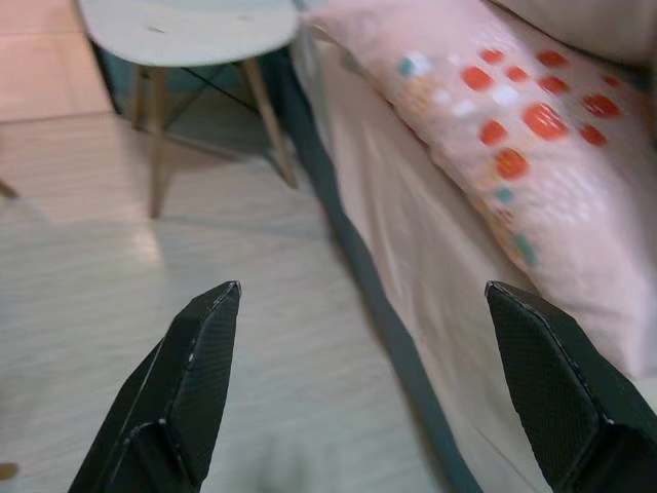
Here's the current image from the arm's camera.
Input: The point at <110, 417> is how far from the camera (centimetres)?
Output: 7.0 cm
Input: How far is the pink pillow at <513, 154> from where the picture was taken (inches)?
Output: 15.3 in
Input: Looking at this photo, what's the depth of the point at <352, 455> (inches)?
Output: 29.4 in
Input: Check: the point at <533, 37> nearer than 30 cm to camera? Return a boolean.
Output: false
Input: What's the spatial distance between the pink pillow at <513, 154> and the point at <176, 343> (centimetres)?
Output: 38.1 cm
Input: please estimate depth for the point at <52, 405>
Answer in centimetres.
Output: 76.7 cm
